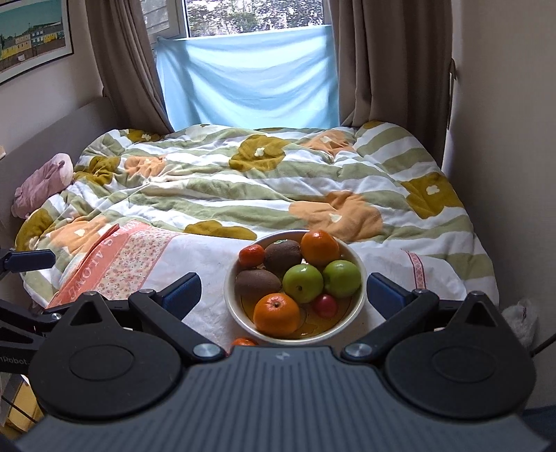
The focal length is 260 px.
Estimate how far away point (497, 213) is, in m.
0.732
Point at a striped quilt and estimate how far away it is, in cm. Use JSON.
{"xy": [369, 185], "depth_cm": 83.3}
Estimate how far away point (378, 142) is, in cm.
105.8
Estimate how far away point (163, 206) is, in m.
0.929
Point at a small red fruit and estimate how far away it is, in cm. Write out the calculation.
Pixel: (325, 305)
Edge pixels: (317, 314), (334, 298)
Apparent size = √((334 − 317)² + (314 − 298)²) = 23 px
Actual size ≈ 3.0 cm
Depth = focal length × actual size ÷ apparent size = 260 × 3.0 ÷ 23 = 33.9 cm
